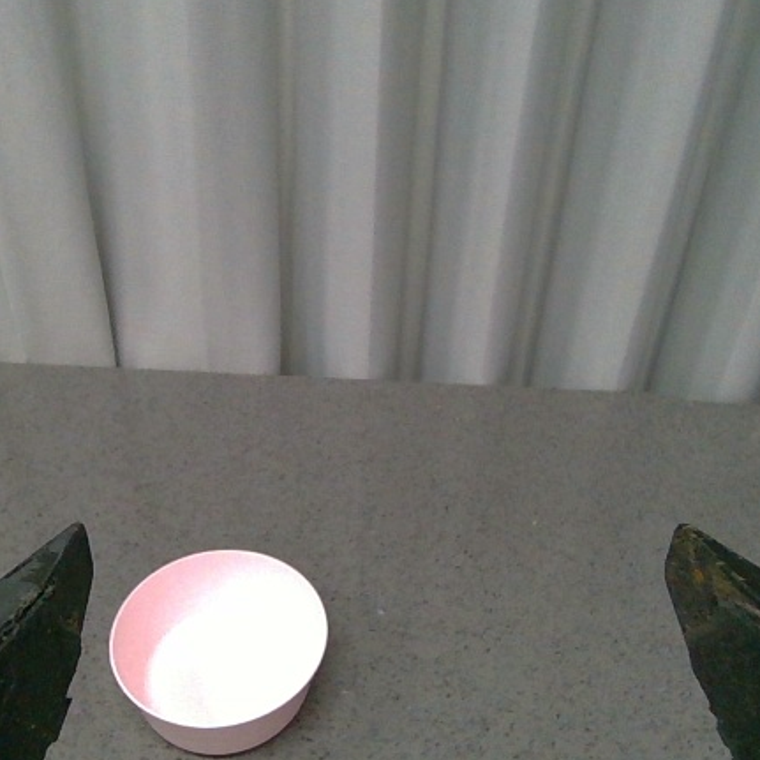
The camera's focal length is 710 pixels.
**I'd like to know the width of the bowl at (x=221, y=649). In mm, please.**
118

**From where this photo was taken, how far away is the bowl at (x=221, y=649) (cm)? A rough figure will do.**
44

